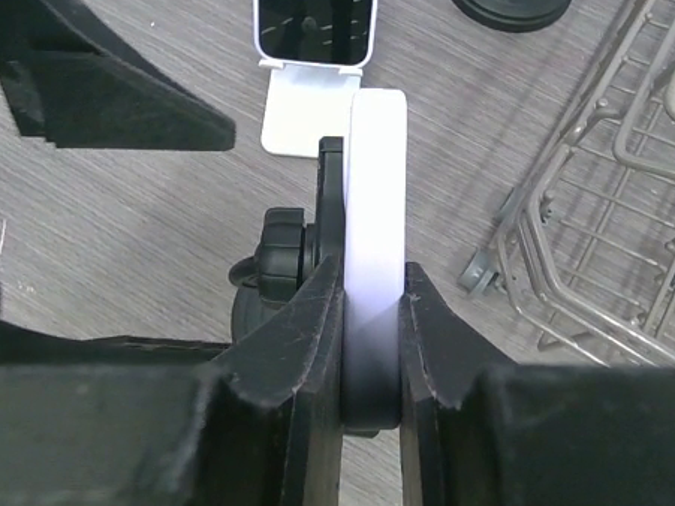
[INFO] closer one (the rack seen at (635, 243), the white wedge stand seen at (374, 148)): The white wedge stand.
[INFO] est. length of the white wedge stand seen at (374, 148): 70mm.
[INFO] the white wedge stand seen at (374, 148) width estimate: 12mm.
